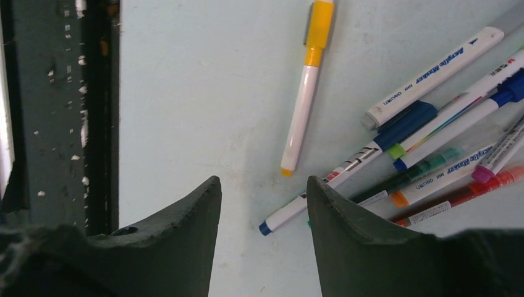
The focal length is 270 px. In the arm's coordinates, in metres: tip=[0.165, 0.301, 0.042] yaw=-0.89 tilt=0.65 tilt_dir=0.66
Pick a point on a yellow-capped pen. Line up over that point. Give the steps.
Yellow-capped pen: at (313, 51)
Going straight down, the gripper lands at: (262, 162)
Gap right in the image ≈ 0.031 m
Gap up in the image ≈ 0.071 m
Image right, in the arm's axes = (cos(yaw), sin(yaw)) = (cos(-0.89), sin(-0.89)) = (0.629, -0.777)
Image up, in the arm's axes = (-sin(yaw), cos(yaw)) = (0.777, 0.629)
Move = gap right * image right + gap up * image up = 0.031 * (0.629, -0.777) + 0.071 * (0.777, 0.629) = (0.075, 0.021) m
New position = tip + move = (0.165, 0.301) + (0.075, 0.021) = (0.240, 0.322) m
Distance to move = sqrt(0.075^2 + 0.021^2) = 0.078 m
Lined up before the move (within 0.02 m)? 0.078 >= 0.02, so no
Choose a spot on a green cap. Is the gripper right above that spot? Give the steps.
Green cap: at (395, 151)
Going straight down, the gripper lands at: (262, 162)
Gap right in the image ≈ 0.088 m
Gap up in the image ≈ 0.009 m
Image right, in the arm's axes = (cos(yaw), sin(yaw)) = (cos(-0.89), sin(-0.89)) = (0.629, -0.777)
Image up, in the arm's axes = (-sin(yaw), cos(yaw)) = (0.777, 0.629)
Move = gap right * image right + gap up * image up = 0.088 * (0.629, -0.777) + 0.009 * (0.777, 0.629) = (0.062, -0.063) m
New position = tip + move = (0.165, 0.301) + (0.062, -0.063) = (0.227, 0.238) m
Distance to move = sqrt(0.062^2 + (-0.063)^2) = 0.088 m
Lined up (within 0.02 m)? 0.088 >= 0.02, so no
